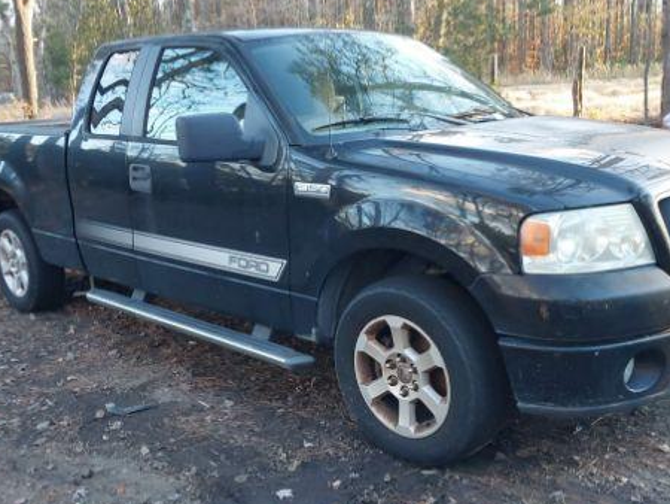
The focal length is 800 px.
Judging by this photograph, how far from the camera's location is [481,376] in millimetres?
3159

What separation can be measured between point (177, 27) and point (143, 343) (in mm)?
24098

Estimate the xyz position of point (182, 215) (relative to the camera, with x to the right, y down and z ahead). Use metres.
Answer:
(-0.83, -0.20, 4.35)

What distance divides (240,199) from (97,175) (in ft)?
4.45

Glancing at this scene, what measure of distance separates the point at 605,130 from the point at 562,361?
1.46 m

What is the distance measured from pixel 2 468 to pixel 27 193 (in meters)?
2.45

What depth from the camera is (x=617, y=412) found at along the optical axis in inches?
120

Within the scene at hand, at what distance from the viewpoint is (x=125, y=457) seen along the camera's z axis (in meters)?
3.77

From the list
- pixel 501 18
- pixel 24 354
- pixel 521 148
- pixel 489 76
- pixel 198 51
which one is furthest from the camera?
pixel 501 18

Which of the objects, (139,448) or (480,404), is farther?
(139,448)

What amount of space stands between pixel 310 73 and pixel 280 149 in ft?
1.82

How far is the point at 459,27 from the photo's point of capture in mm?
19807

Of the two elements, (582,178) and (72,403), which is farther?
(72,403)

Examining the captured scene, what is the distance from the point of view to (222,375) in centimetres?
474

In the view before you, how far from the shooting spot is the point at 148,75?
4.70 meters

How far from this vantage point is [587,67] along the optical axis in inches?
1343

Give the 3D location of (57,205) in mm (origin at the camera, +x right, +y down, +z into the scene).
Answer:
(-1858, -314, 5351)

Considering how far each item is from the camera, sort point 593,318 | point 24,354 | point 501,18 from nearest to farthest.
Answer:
point 593,318
point 24,354
point 501,18

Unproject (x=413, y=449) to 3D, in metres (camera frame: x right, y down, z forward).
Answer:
(0.34, 0.86, 3.45)

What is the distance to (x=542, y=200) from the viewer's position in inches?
117

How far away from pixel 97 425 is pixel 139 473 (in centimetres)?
63

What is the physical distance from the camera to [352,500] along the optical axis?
3295 millimetres

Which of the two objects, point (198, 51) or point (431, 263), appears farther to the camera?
point (198, 51)
